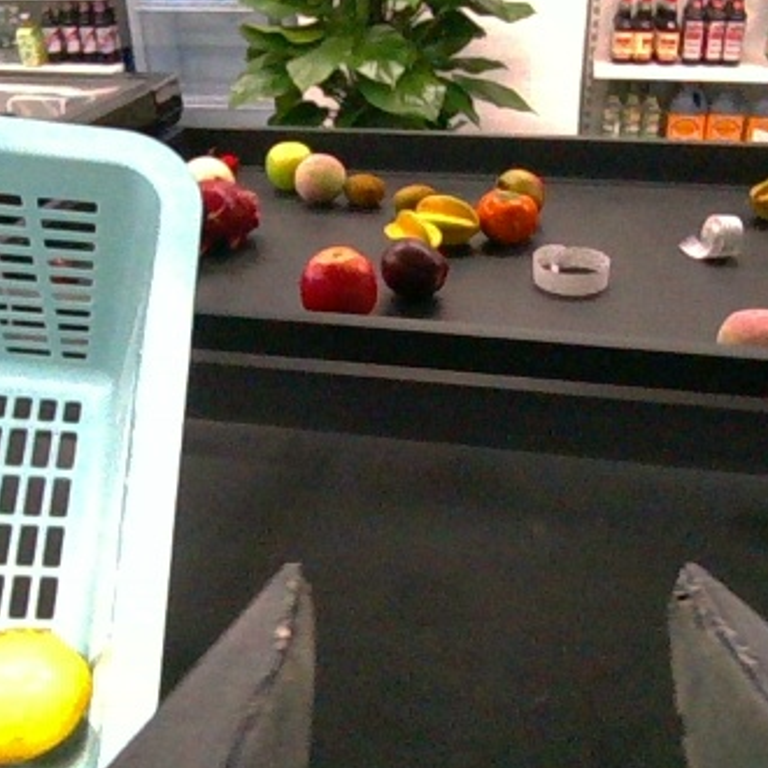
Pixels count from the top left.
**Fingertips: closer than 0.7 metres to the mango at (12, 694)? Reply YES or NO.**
YES.

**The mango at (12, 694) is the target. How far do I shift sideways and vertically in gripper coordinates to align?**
Left by 0.171 metres and down by 0.242 metres.

